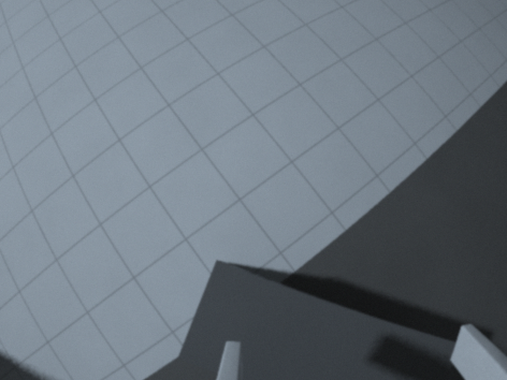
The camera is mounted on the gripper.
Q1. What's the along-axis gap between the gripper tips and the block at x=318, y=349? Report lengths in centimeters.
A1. About 4.5 cm

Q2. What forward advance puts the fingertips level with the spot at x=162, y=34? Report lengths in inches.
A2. About 7.5 in

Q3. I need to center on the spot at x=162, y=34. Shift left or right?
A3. Left

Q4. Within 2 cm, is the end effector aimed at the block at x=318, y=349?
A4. No

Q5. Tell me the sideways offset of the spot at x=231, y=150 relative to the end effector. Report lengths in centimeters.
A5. 5.0 cm left

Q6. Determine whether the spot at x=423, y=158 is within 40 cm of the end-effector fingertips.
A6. Yes

